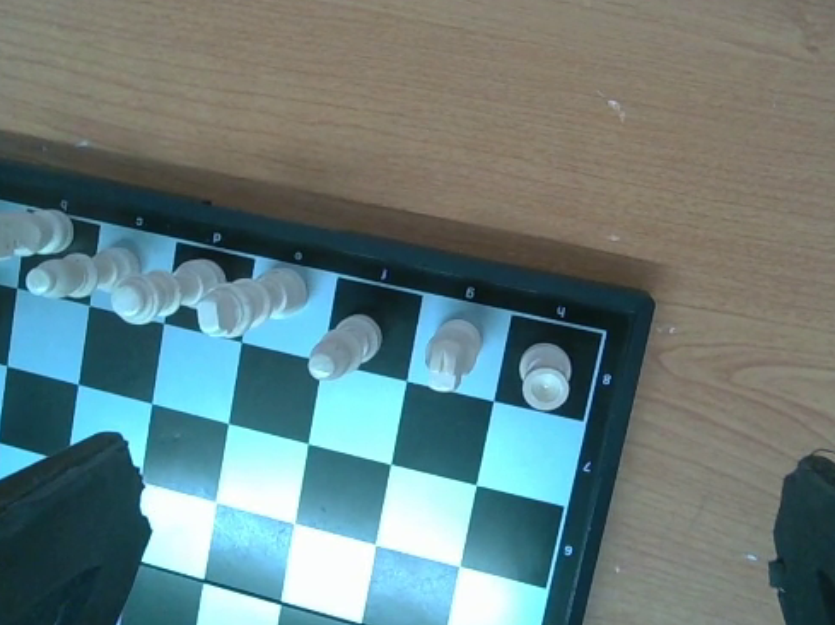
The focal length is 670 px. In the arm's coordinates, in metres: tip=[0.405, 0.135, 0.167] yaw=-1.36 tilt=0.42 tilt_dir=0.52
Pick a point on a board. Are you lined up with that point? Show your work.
Board: pixel (366, 513)
Where the gripper would land: (519, 325)
Error right in the picture ≈ -0.054 m
Error up in the picture ≈ -0.071 m
Picture right, in the arm's axes = (cos(yaw), sin(yaw)) = (cos(-1.36), sin(-1.36)) = (0.209, -0.978)
Picture up, in the arm's axes = (-sin(yaw), cos(yaw)) = (0.978, 0.209)
Move = error right · picture right + error up · picture up = -0.054 · (0.209, -0.978) + (-0.071) · (0.978, 0.209) = (-0.081, 0.038) m
Target = tip + move = (0.405, 0.135) + (-0.081, 0.038) = (0.324, 0.173) m
Distance to move = √((-0.081)² + 0.038²) = 0.089 m
Lined up (within 0.02 m)? 0.089 ≥ 0.02, so no
